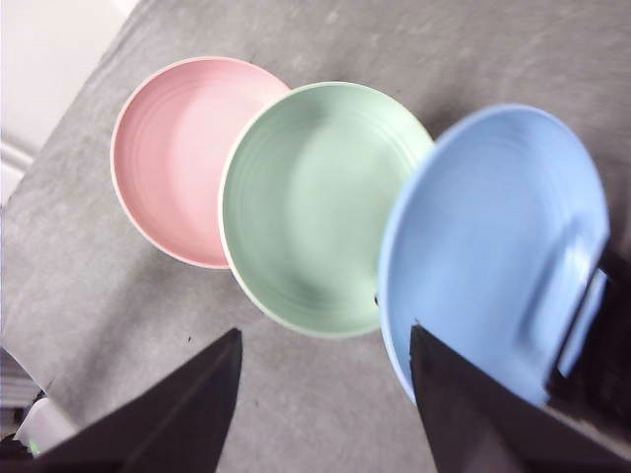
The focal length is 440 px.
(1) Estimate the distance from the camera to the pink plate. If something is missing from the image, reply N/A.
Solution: I'd say 43.4 cm.
